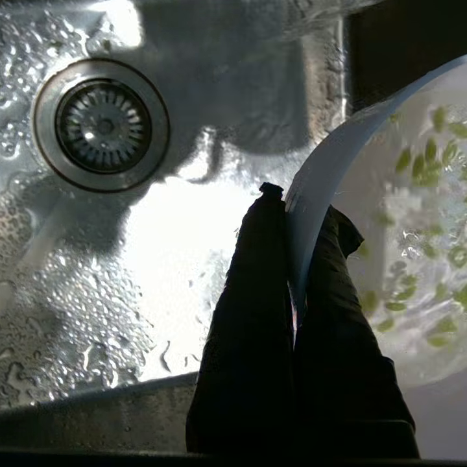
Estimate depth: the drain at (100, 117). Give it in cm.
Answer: 36.2 cm, roughly.
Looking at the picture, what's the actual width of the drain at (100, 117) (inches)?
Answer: I'd say 4.4 in.
